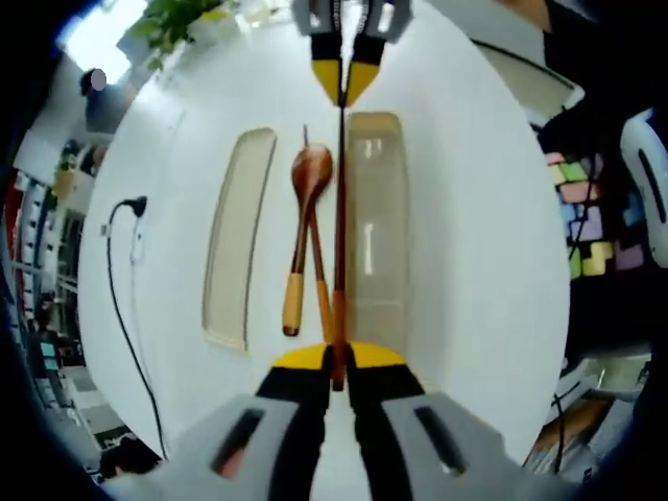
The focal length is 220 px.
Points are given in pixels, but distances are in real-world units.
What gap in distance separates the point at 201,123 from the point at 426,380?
0.44 metres

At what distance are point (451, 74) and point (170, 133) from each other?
1.577 ft

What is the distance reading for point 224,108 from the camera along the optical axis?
25.2cm

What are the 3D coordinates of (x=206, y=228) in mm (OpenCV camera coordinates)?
(-150, -22, 211)

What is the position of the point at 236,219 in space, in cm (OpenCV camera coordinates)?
(-10.6, -2.8, 20.5)

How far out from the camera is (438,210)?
17.6cm

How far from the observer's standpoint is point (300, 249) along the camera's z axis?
0.18m

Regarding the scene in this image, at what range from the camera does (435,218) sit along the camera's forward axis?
0.17m

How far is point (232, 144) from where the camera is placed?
0.23 metres

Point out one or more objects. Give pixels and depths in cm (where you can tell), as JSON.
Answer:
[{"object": "white tabletop", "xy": [480, 230], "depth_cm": 16.6}, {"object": "dark chopstick", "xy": [341, 240]}, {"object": "green plant", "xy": [183, 21]}]

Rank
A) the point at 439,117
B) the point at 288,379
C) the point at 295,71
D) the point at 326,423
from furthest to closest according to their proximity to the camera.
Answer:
the point at 295,71 → the point at 439,117 → the point at 326,423 → the point at 288,379

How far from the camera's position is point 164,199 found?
0.24m

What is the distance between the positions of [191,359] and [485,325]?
309 mm

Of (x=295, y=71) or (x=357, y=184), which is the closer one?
(x=357, y=184)

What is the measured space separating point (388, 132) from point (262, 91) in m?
0.20

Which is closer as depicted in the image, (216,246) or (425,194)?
(425,194)

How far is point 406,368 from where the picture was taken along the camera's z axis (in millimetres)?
72

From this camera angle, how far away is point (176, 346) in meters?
0.19
